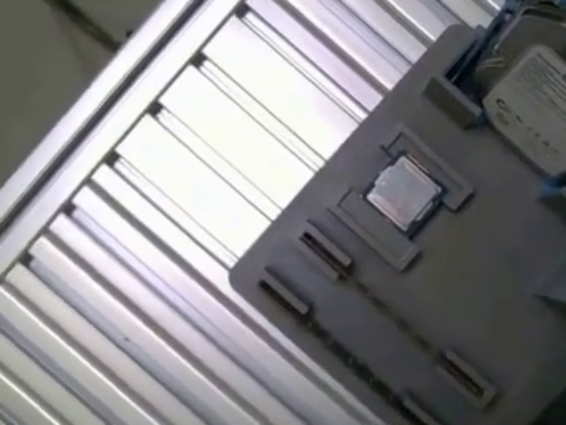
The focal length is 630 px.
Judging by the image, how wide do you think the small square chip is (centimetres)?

3.5

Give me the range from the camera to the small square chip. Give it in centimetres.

35.6

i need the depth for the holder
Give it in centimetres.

36.9

